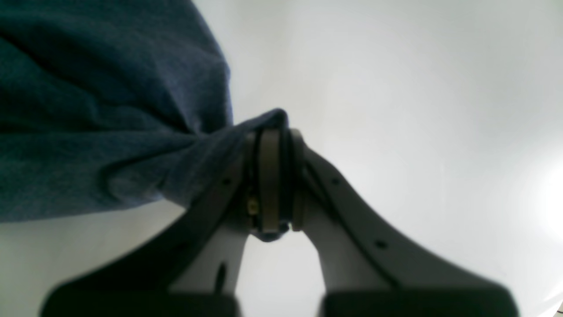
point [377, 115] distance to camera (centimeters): 19.8
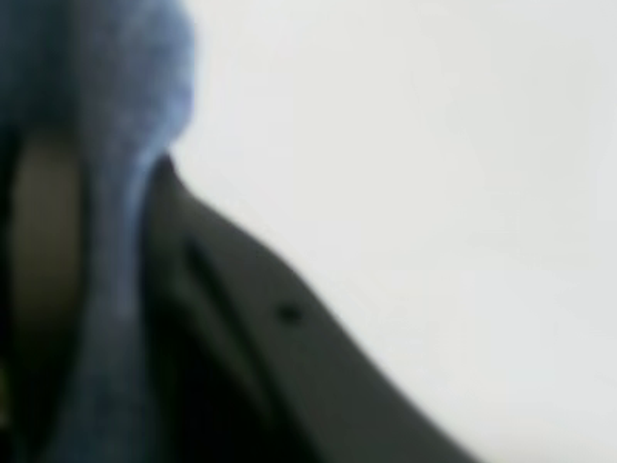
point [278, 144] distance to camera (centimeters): 15.8
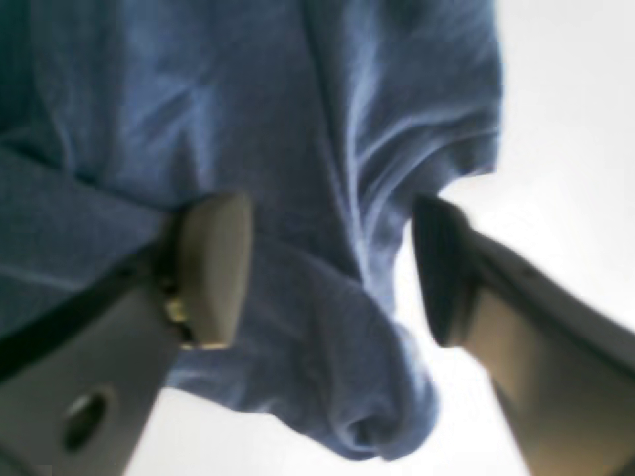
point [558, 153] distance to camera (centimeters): 21.4
